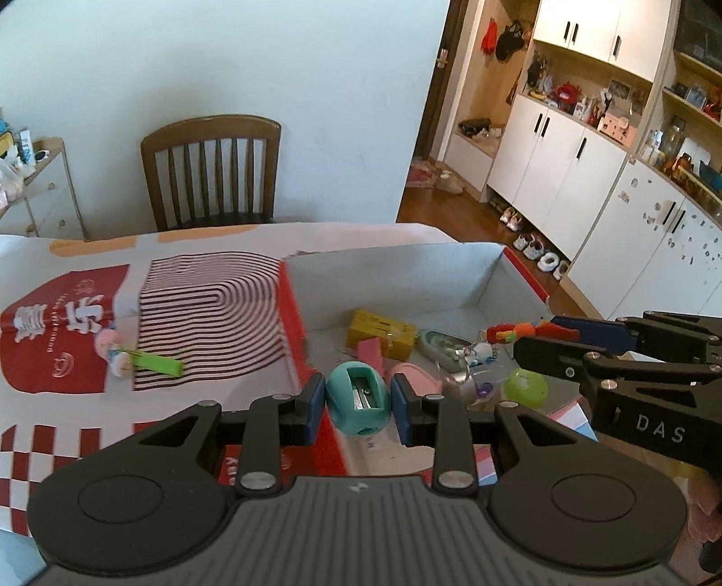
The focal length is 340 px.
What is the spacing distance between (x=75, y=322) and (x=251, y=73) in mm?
899

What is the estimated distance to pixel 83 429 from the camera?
24.3 centimetres

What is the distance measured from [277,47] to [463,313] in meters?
0.957

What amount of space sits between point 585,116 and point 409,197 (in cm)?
151.4

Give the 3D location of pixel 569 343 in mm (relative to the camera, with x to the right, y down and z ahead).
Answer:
(99, 20, 135)

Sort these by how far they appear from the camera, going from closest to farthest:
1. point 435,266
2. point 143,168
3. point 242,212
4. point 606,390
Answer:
point 606,390 < point 435,266 < point 143,168 < point 242,212

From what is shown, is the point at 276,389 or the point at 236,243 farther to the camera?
the point at 236,243

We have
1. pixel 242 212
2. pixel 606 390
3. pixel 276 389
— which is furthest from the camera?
pixel 242 212

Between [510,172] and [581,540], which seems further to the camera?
[510,172]

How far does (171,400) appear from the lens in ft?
0.966

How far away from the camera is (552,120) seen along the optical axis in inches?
67.20

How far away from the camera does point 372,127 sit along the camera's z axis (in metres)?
1.113

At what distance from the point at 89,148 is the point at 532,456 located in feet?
4.249

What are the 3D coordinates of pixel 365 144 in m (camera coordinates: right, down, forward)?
(0.027, -0.578, 1.156)

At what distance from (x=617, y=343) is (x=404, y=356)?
0.819ft

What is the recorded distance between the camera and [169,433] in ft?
0.256

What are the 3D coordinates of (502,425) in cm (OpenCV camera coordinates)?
(4.0, 3.4, 8.2)

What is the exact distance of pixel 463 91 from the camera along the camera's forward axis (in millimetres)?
2445

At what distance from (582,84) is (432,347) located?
2.555 m

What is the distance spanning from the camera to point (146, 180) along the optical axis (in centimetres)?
86.8

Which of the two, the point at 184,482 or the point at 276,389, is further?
the point at 276,389

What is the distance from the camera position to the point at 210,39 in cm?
70.9

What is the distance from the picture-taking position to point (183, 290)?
0.379m
